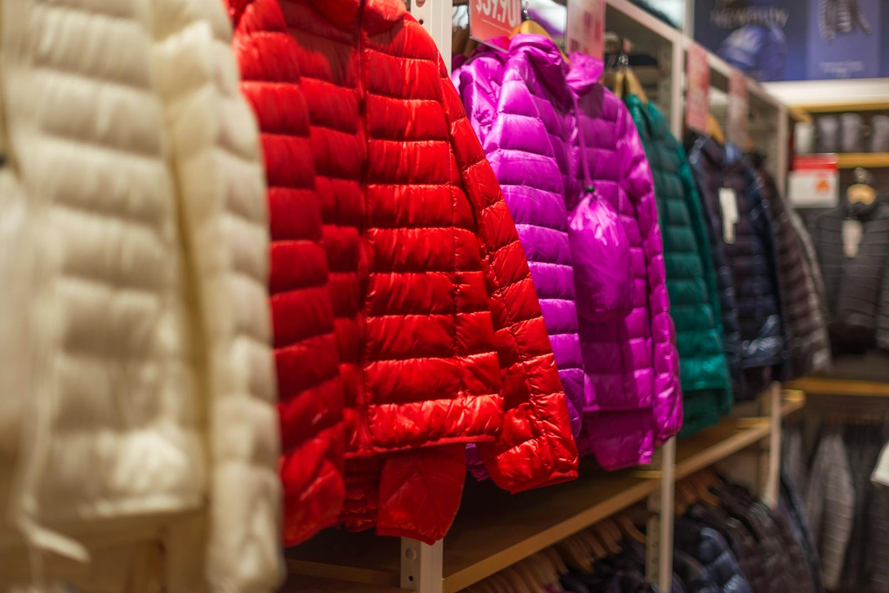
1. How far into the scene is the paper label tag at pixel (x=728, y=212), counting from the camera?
286.4 cm.
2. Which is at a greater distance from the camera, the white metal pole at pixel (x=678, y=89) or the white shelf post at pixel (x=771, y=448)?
The white shelf post.
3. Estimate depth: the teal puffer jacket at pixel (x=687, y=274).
253.2 cm.
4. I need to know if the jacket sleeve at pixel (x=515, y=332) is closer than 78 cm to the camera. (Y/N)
N.
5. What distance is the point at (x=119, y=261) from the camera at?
145.1 cm.
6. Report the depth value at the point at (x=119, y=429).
145.5 cm.
